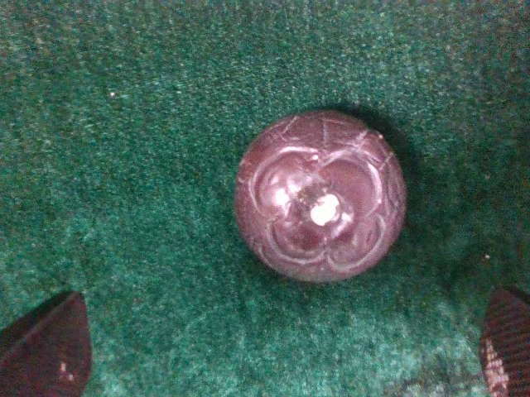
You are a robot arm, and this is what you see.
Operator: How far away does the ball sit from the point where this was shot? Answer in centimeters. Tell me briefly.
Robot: The ball sits about 15.2 centimetres away.
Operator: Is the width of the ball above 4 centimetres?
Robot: yes
